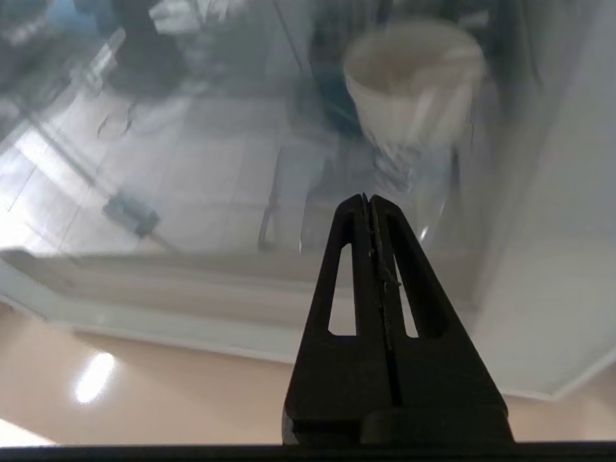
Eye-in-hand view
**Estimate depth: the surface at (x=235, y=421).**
29.2 centimetres.

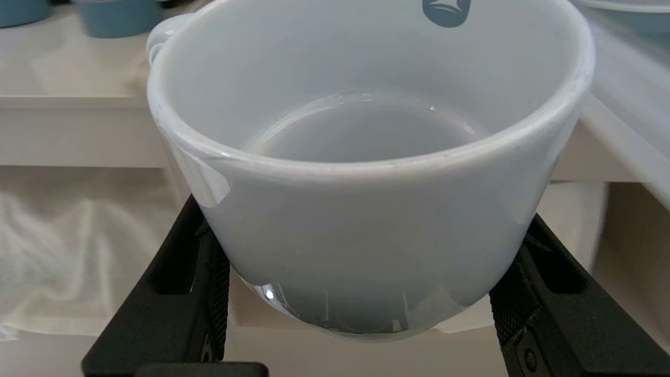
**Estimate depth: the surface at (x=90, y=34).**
56.5 centimetres.

